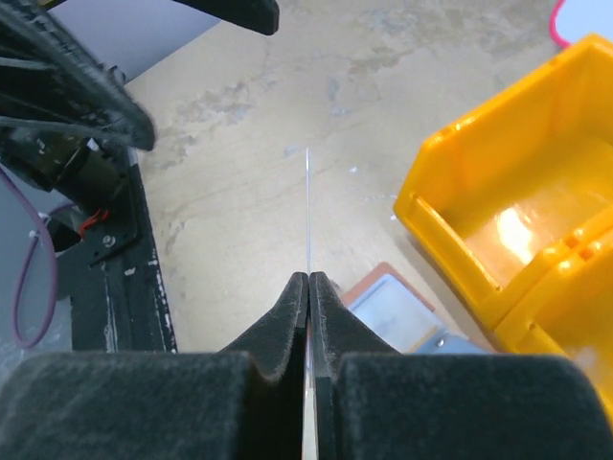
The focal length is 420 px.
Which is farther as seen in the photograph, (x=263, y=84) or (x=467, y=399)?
(x=263, y=84)

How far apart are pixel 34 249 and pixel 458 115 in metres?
0.526

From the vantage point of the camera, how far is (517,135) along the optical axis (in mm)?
314

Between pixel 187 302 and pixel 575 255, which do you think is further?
pixel 187 302

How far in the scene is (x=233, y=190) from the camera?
456 mm

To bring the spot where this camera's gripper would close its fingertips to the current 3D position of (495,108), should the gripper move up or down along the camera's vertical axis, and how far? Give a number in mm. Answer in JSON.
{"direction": "up", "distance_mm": 101}

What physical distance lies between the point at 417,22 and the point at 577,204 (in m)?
0.292

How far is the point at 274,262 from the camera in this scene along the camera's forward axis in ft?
1.273

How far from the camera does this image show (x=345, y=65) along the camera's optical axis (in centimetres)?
49.0

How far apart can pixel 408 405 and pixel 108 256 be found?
49.4cm

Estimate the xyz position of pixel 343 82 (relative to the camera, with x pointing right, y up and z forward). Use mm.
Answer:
(42, 168, 477)

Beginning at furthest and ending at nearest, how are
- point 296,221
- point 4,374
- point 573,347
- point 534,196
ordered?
1. point 4,374
2. point 296,221
3. point 534,196
4. point 573,347

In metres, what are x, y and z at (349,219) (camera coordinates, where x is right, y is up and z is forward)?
(0.039, 0.009, 0.380)

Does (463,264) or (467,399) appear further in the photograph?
(463,264)

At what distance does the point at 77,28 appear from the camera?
64.7 cm

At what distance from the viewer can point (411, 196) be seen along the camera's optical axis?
312 millimetres

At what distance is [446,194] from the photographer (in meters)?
0.331

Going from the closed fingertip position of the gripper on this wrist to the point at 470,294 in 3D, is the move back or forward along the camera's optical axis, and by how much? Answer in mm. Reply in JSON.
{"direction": "forward", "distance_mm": 125}

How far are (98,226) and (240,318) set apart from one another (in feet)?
0.797

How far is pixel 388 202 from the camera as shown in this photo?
0.374 m

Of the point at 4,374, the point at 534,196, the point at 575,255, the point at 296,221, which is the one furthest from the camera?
the point at 4,374

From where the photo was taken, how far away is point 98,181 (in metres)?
0.485

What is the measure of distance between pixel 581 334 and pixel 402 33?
373 mm

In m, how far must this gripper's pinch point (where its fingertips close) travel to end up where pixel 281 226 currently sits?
0.258

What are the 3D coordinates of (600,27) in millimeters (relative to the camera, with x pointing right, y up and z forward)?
(241, 166, 336)

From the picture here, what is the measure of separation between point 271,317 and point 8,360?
48.7cm

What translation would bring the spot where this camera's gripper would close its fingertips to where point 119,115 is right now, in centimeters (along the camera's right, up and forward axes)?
(-5.9, 5.3, -2.0)
